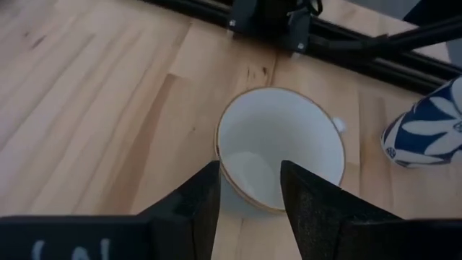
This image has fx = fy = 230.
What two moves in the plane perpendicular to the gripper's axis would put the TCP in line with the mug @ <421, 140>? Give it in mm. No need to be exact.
204 mm to the right, then 43 mm down.

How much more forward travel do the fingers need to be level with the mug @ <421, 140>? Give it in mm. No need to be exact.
149 mm.

